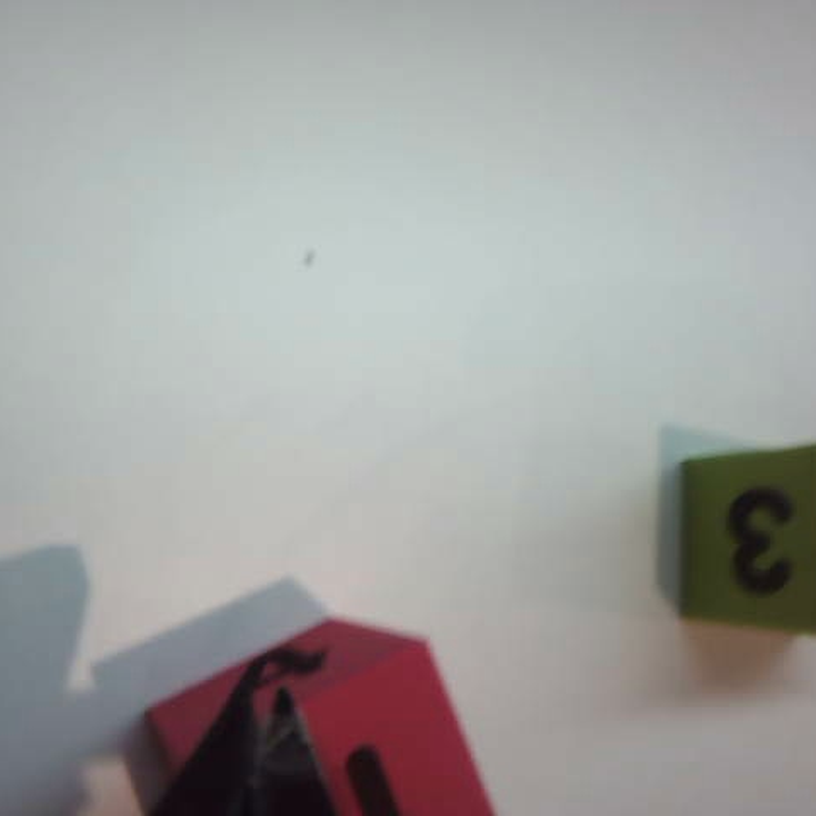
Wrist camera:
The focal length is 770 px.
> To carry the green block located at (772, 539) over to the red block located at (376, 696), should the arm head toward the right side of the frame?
no
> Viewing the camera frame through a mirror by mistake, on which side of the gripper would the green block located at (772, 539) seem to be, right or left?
left
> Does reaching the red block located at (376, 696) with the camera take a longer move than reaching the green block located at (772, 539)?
no
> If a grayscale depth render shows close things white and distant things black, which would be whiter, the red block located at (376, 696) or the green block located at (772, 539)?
the red block
